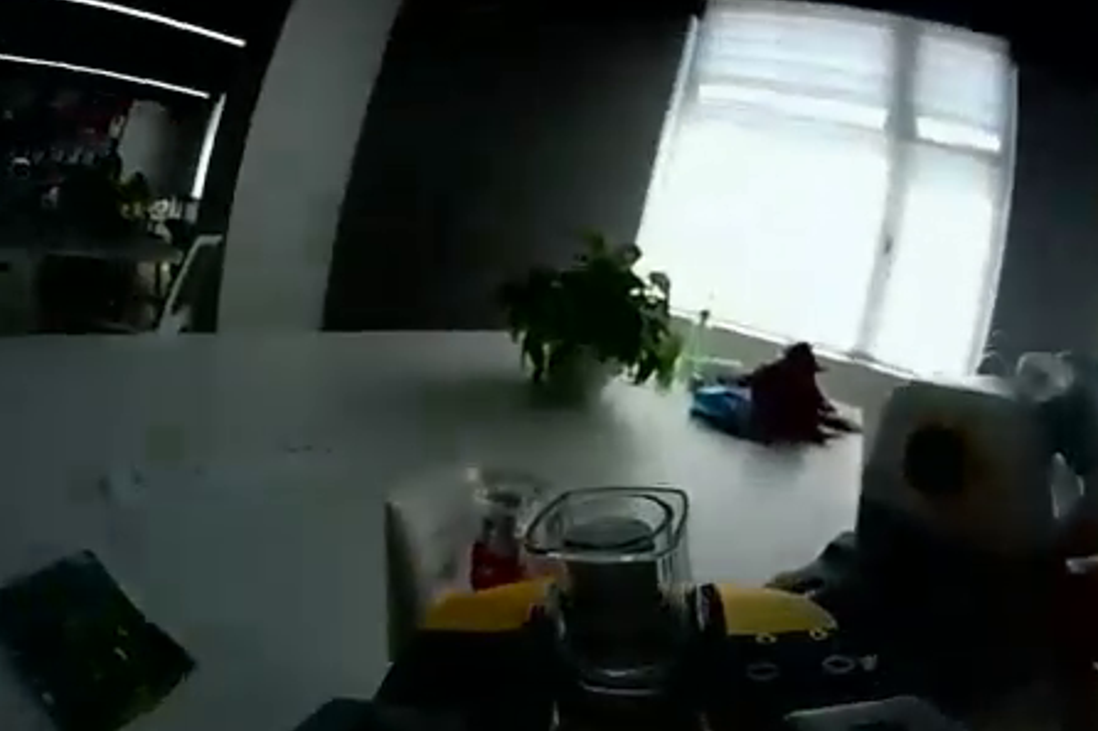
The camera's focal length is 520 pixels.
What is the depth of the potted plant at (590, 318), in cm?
109.7
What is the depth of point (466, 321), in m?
3.020
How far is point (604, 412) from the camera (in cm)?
104.2
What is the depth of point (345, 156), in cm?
257.9
